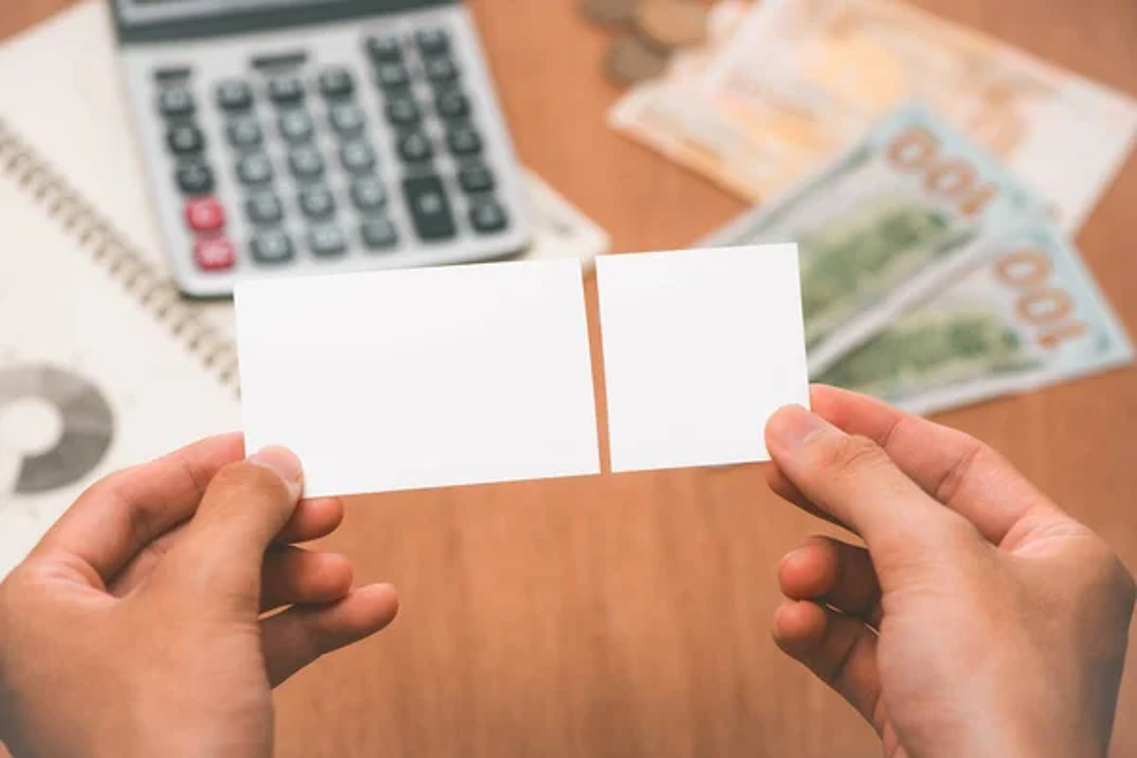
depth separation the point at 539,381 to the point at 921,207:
0.15 m
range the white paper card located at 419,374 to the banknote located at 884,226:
0.22 m
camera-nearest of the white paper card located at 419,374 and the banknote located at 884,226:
the white paper card
